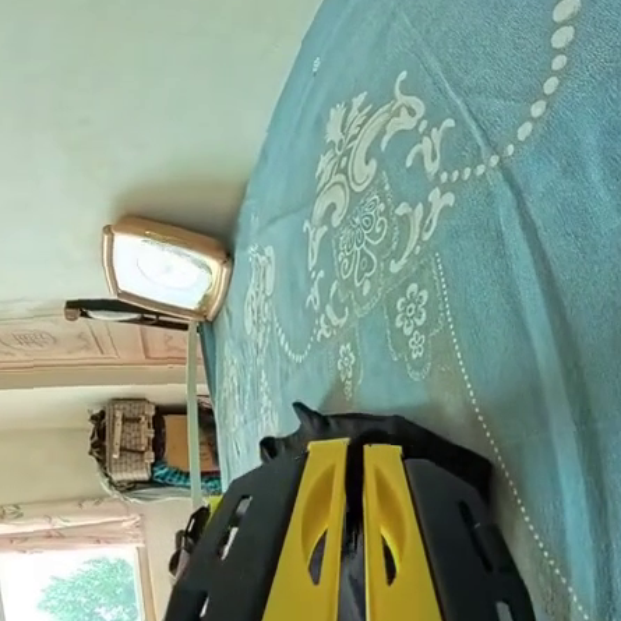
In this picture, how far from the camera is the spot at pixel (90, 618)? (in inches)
100in
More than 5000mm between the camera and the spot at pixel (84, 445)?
no
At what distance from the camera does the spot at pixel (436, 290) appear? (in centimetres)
27cm
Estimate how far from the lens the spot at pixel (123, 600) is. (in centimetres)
272cm
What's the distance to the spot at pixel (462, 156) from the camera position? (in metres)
0.26m
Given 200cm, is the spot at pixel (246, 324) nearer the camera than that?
yes
